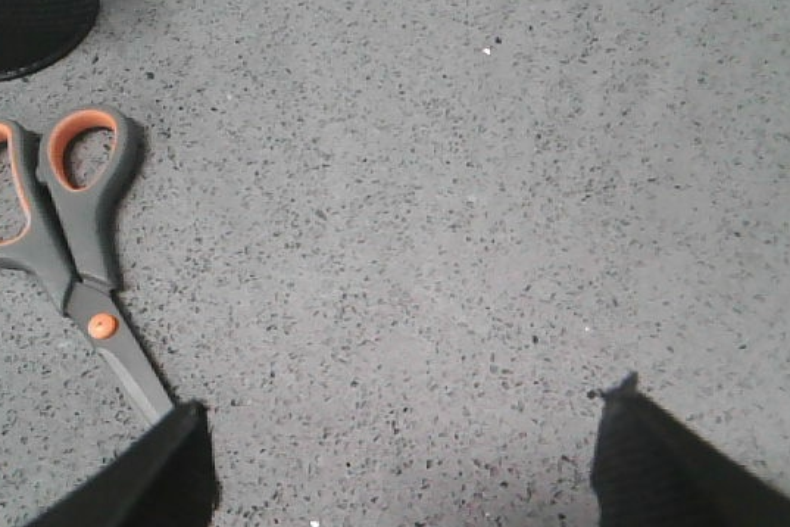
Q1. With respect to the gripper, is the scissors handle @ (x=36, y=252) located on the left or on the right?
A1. left

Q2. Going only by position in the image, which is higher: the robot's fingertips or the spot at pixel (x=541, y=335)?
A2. the spot at pixel (x=541, y=335)

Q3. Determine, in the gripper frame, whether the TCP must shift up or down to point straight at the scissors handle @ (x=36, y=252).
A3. down

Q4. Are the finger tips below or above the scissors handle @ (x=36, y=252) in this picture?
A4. below

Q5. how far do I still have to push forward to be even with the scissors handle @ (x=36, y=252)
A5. 17.2 centimeters

